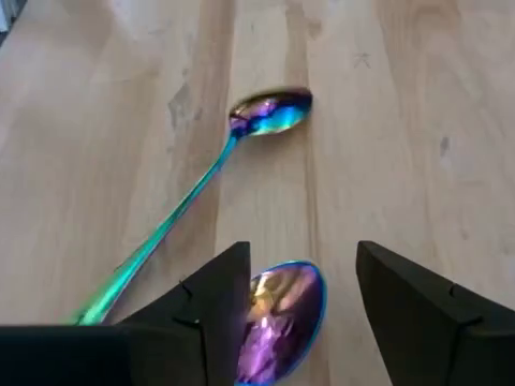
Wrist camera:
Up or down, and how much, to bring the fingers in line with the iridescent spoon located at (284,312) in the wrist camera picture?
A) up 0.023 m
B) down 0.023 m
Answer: B
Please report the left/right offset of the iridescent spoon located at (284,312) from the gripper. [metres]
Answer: Left 0.005 m
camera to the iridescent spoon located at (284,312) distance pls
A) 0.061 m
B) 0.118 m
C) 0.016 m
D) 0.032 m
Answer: B
